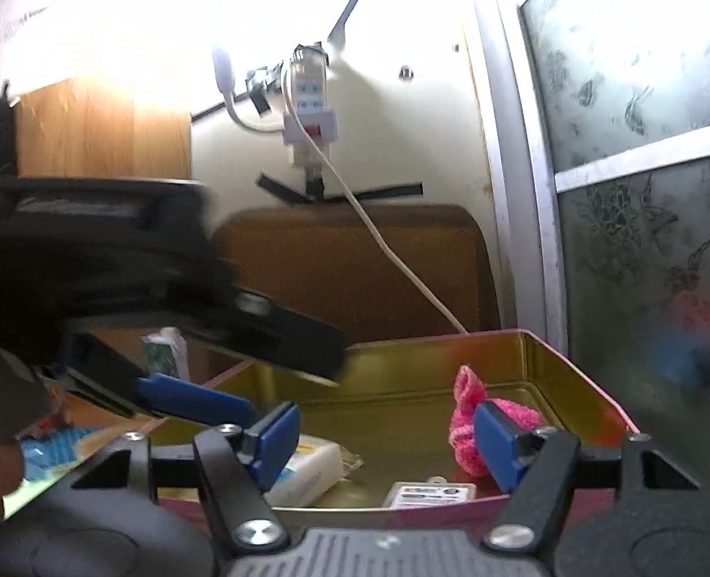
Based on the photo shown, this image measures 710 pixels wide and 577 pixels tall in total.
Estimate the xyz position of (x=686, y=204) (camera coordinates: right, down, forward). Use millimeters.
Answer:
(264, -73, 264)

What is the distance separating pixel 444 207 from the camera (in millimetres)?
524

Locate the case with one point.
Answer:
(434, 494)

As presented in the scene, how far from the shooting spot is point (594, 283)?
421 millimetres

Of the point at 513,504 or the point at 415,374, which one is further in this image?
the point at 415,374

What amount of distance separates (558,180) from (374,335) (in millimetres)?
295

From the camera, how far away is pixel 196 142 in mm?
537

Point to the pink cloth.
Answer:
(466,399)

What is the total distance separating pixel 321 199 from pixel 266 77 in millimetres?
189

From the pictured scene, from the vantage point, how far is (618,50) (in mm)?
304

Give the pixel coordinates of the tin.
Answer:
(569, 365)

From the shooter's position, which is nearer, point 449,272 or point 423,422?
point 423,422

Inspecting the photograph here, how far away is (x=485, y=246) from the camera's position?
0.521m

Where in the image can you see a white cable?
[397, 261]

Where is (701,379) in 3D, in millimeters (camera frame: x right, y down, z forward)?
(287, 72, 265)

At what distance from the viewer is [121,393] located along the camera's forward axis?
176 mm

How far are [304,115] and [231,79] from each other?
10.1 centimetres

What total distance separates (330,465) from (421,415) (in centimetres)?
14.7

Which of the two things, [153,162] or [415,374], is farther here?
[153,162]

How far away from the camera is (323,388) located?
0.466m

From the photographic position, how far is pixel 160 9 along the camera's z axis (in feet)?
1.705
